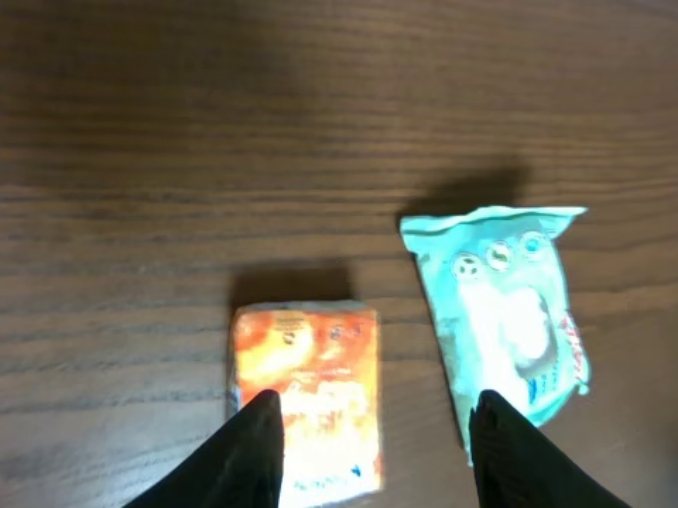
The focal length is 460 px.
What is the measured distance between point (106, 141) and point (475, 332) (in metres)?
0.158

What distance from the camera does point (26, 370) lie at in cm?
15.8

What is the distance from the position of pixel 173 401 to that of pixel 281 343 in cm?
5.1

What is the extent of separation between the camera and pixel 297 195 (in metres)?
0.188

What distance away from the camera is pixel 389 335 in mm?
208

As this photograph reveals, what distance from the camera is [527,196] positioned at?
0.234 metres

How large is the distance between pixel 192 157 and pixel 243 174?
1.9cm

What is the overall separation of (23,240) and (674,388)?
0.370 metres

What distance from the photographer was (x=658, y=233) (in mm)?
277

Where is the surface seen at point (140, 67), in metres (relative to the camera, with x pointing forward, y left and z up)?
(0.165, 0.069, 0.065)

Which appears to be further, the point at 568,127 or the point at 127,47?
the point at 568,127

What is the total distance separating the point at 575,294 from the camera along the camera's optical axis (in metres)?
0.252

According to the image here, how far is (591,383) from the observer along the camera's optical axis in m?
0.261

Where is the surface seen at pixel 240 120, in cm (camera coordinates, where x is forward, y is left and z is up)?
(17.8, 3.7, 5.1)

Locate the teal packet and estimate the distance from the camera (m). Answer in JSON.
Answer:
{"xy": [504, 323], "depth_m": 0.193}

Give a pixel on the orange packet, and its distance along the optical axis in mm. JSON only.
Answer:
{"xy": [307, 398], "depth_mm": 163}

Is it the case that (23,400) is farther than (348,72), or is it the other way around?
(348,72)

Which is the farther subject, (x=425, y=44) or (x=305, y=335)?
(x=425, y=44)

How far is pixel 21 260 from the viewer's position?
0.155m
